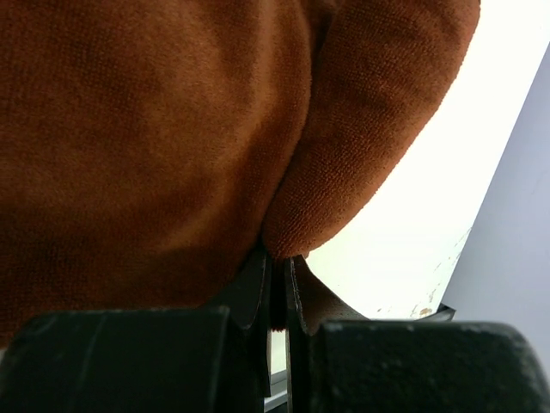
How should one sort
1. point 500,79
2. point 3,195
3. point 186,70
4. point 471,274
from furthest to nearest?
point 471,274 → point 500,79 → point 186,70 → point 3,195

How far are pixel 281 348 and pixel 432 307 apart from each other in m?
0.307

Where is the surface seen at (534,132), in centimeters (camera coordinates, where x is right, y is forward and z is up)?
(34.8, 46.1, 11.0)

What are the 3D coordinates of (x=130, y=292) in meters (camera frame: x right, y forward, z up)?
(-0.058, 0.129, -0.031)

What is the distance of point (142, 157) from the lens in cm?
11.5

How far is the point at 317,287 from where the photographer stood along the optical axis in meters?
0.095

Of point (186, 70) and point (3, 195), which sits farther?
point (186, 70)

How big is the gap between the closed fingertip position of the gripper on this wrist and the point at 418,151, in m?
0.172

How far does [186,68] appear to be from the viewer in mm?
117

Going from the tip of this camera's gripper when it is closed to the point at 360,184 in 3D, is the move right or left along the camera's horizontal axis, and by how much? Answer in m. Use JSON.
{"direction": "right", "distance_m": 0.034}

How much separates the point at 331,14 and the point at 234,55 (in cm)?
5.5

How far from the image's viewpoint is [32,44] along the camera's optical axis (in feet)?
0.294

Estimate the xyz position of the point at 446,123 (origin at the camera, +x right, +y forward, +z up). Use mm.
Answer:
(139, 285, 75)

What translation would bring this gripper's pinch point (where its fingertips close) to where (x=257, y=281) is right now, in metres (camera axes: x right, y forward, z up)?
(-0.006, -0.050, -0.003)

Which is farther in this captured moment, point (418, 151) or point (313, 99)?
point (418, 151)

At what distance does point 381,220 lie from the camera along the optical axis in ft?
0.860

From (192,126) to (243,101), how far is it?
0.023 meters

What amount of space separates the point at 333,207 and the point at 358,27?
7.2 cm

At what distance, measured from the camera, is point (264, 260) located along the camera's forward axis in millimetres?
121

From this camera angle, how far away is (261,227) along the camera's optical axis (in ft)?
0.475

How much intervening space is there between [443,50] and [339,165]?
0.199 ft

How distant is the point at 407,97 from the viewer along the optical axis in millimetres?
135

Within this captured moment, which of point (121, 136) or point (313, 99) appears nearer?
point (121, 136)

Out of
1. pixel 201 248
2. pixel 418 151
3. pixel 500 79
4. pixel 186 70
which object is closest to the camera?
pixel 186 70

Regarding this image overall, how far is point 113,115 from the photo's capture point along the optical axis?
106 millimetres

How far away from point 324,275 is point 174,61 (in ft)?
0.541

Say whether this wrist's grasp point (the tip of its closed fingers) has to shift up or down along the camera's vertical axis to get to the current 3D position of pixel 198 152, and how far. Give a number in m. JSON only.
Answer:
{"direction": "up", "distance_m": 0.040}
